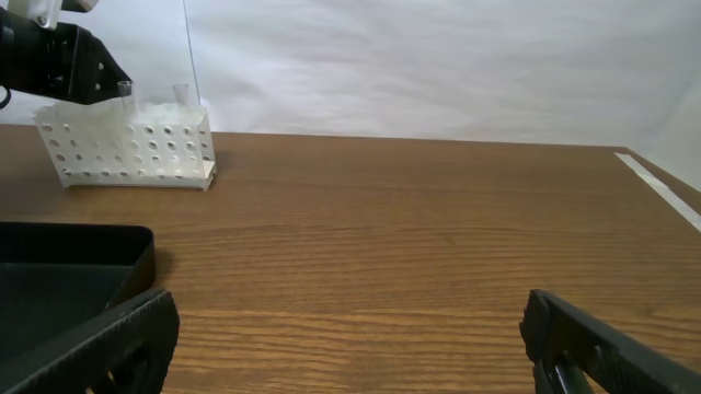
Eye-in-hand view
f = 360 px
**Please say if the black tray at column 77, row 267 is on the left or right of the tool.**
Should be left.

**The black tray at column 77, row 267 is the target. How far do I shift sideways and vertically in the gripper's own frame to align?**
You'd move 25.6 cm to the left and 13.8 cm down.

